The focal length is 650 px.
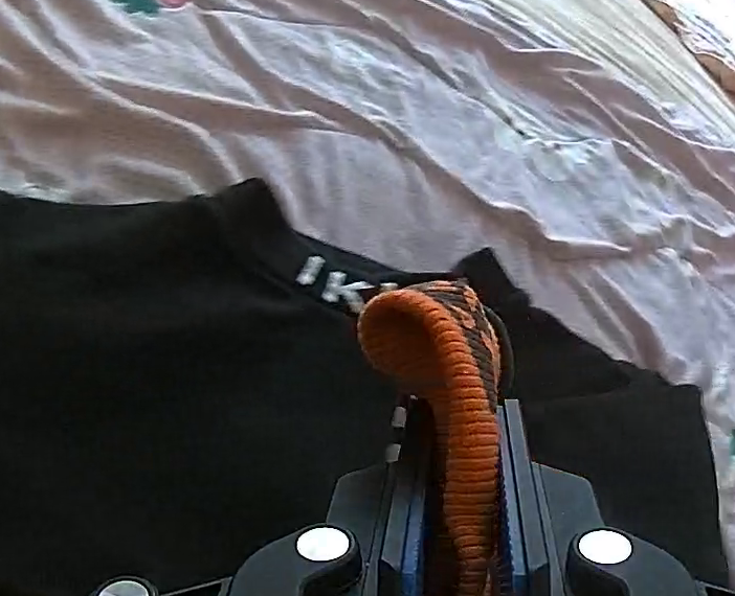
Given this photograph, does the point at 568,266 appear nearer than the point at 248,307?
No

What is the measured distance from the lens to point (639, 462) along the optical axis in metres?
0.311

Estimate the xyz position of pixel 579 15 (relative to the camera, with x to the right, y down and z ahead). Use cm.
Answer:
(25.5, -35.2, 71.3)

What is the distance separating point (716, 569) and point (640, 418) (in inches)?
3.81

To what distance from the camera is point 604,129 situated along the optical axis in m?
0.534

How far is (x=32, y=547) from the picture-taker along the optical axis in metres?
0.182

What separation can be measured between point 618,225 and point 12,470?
0.414 metres

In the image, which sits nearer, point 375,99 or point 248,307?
point 248,307

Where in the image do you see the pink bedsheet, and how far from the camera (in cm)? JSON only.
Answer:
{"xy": [252, 42], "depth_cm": 39.6}

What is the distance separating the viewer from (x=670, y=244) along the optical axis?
1.544ft

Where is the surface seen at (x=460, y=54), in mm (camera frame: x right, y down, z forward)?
(72, -197, 492)

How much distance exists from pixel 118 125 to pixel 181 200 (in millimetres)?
62

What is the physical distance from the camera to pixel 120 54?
1.102ft

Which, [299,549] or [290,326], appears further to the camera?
[290,326]

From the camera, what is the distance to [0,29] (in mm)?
297

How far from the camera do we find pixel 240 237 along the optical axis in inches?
11.43

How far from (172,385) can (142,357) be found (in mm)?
16

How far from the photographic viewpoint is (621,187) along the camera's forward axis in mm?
482
